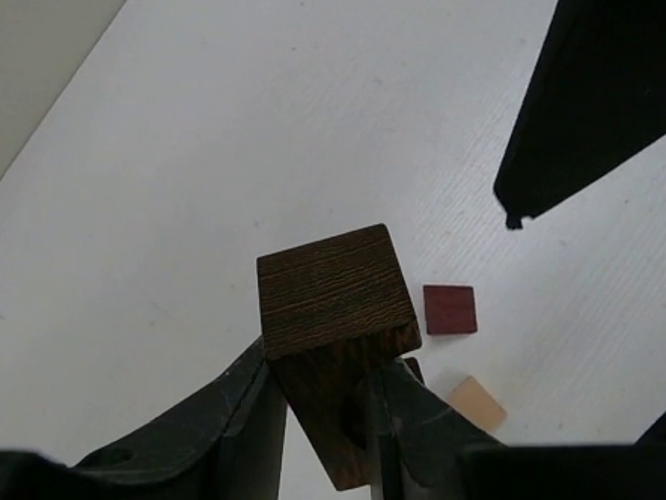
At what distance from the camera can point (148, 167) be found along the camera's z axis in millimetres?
434

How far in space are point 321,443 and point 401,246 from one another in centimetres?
25.7

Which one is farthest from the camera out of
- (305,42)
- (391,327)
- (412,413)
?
(305,42)

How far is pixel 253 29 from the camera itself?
434 mm

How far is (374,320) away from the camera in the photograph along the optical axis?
4.39 inches

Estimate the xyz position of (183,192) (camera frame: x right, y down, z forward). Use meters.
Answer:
(-0.107, -0.041, 0.424)

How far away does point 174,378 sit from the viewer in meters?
0.400

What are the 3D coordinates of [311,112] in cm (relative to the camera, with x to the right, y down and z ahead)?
(-1.5, -9.5, 41.3)

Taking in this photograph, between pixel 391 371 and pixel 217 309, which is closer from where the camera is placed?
pixel 391 371

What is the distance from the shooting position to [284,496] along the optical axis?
36.9 cm

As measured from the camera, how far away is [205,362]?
1.304 feet

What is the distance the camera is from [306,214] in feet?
1.313

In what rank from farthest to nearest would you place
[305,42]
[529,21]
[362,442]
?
[305,42], [529,21], [362,442]

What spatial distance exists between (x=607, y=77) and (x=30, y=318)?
1.418 ft

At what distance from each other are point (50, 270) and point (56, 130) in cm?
10.8

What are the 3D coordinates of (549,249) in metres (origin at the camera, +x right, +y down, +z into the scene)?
(0.133, 0.000, 0.360)

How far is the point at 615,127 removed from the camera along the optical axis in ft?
0.390

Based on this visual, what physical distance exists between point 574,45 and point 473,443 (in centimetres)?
7.2

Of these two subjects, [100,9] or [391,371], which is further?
[100,9]

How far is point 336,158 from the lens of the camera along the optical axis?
0.402 m

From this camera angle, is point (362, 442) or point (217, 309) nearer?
point (362, 442)

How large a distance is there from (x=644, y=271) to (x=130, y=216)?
345 mm

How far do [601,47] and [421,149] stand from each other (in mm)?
286
